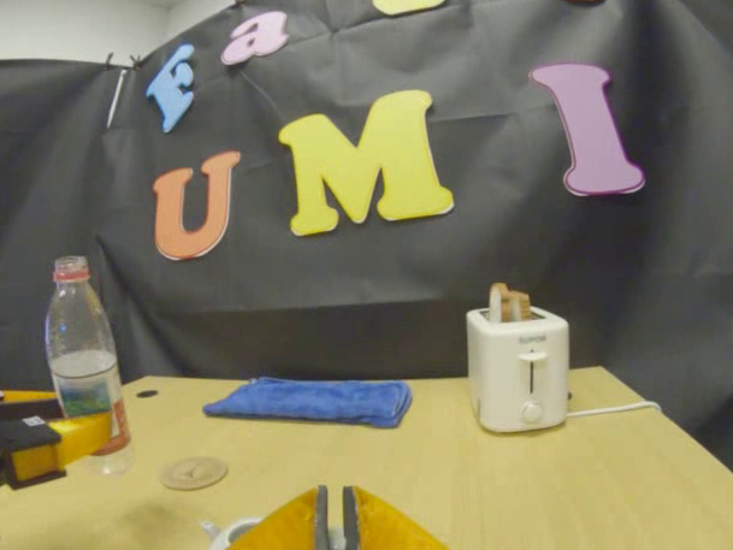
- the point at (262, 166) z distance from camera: 98.9 centimeters
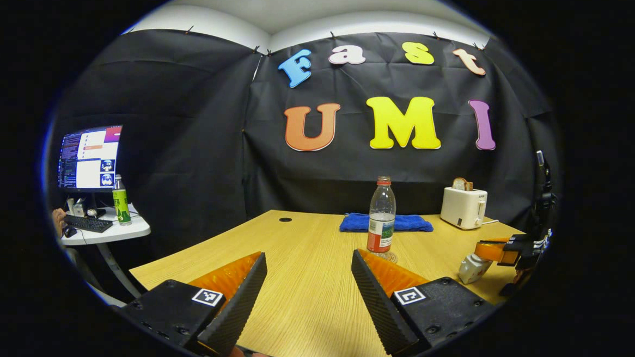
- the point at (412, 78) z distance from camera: 65.8 centimeters
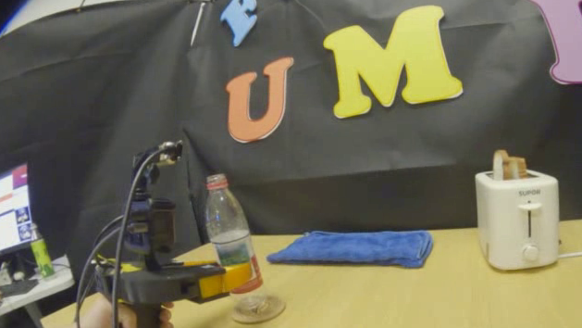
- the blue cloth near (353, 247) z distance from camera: 64.0 centimeters
